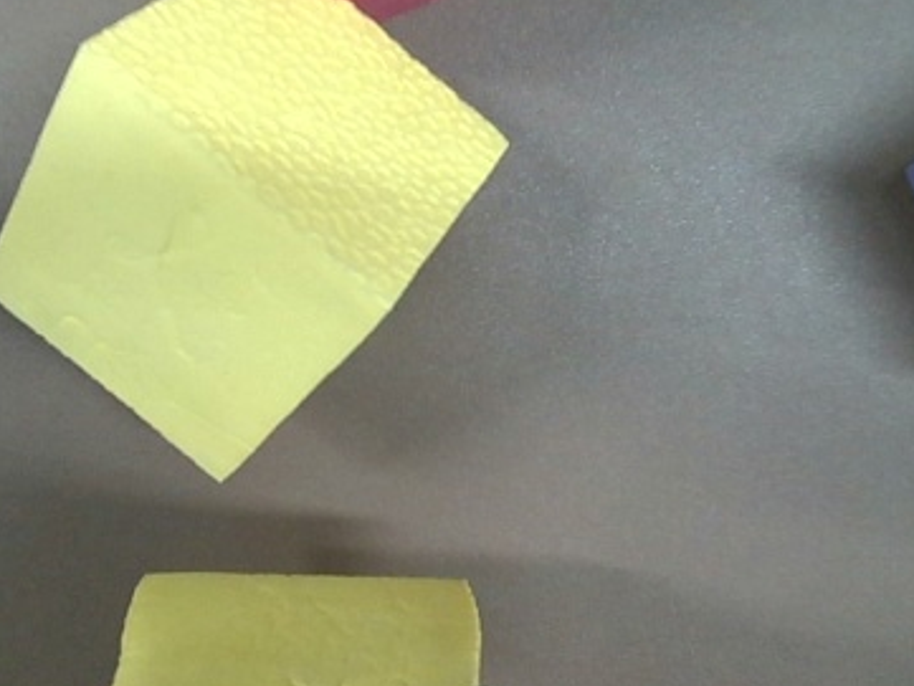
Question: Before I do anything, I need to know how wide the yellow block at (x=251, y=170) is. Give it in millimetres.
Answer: Around 59 mm, I'd say.

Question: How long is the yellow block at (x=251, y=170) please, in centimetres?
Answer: It's 8.3 cm long.

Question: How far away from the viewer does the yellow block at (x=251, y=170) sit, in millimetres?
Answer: 148 mm.

